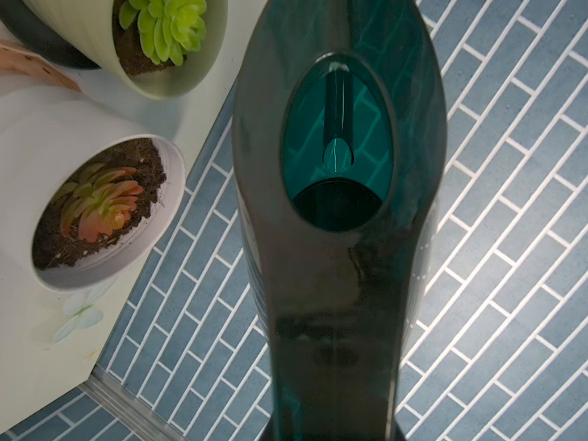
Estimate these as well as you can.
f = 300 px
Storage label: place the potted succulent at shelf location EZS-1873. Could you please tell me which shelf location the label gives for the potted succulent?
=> The label gives shelf location EZS-1873.
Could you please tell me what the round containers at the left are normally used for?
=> They are normally used for holding plants.
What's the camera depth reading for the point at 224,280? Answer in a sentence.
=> The distance between the lens and the point at 224,280 is 0.558 meters.
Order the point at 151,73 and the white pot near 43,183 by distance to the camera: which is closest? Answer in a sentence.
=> Between the white pot near 43,183 and the point at 151,73, the nearer to the camera turns out to be the white pot near 43,183.
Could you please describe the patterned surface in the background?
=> It is a blue-grey brick or tile pattern with white lines.
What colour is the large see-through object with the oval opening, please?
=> It is a dark teal green.
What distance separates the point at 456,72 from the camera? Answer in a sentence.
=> The depth of the point at 456,72 is 0.435 meters.
